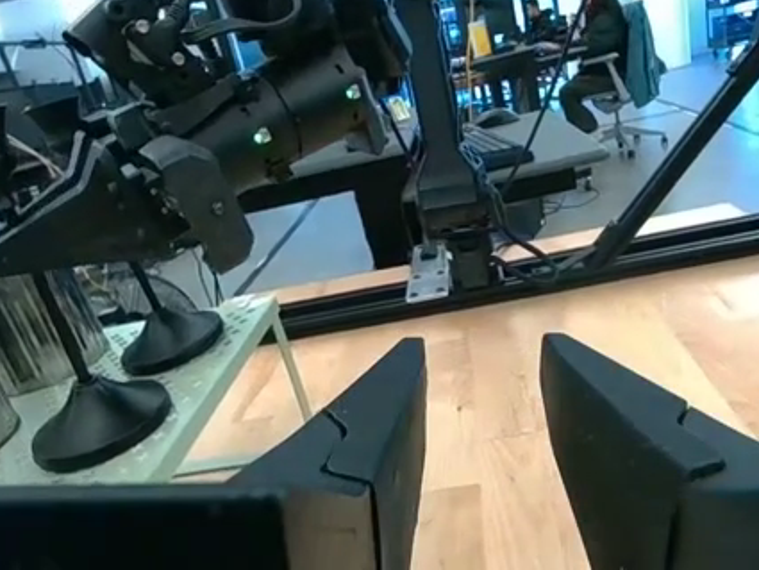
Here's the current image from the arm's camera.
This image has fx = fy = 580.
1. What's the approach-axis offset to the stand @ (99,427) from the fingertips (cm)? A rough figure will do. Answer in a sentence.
Along the tool axis, the stand @ (99,427) sits beyond the tool tip by 14 cm.
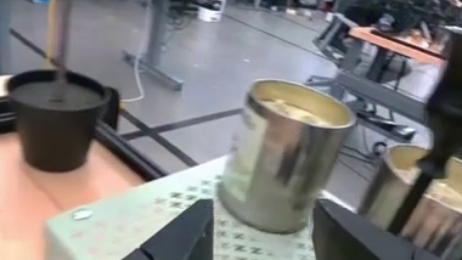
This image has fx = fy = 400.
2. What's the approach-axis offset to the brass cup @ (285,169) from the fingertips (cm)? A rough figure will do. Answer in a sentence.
Along the tool axis, the brass cup @ (285,169) sits beyond the tool tip by 14 cm.
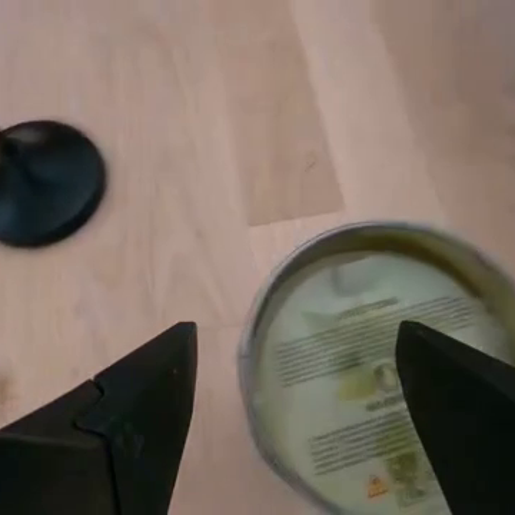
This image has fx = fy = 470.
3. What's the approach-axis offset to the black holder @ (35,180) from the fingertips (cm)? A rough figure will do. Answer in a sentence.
Along the tool axis, the black holder @ (35,180) sits beyond the tool tip by 12 cm.
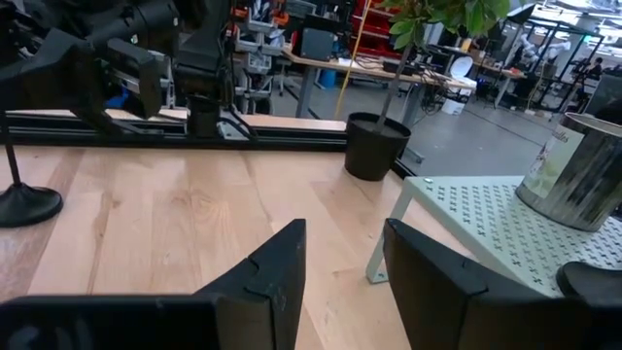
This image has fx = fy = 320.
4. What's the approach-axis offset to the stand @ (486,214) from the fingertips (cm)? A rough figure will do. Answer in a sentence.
Along the tool axis, the stand @ (486,214) sits beyond the tool tip by 15 cm.
